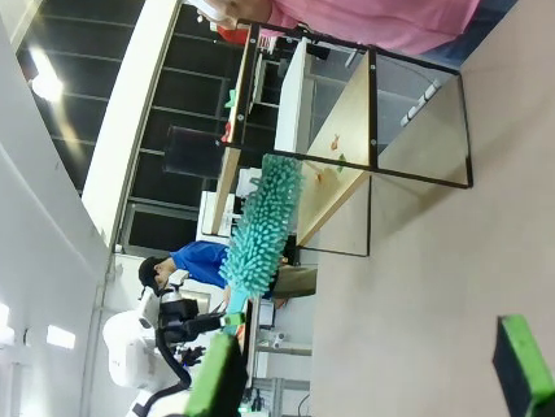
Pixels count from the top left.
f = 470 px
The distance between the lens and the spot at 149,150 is 512.5 cm.
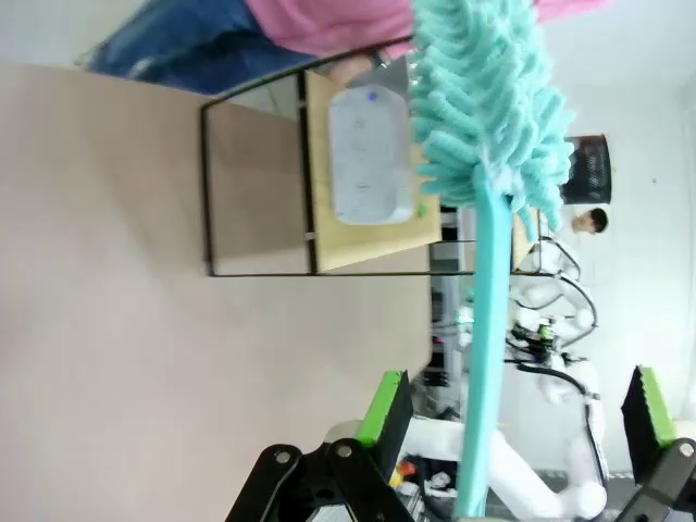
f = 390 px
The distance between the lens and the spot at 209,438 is 53.8 cm.
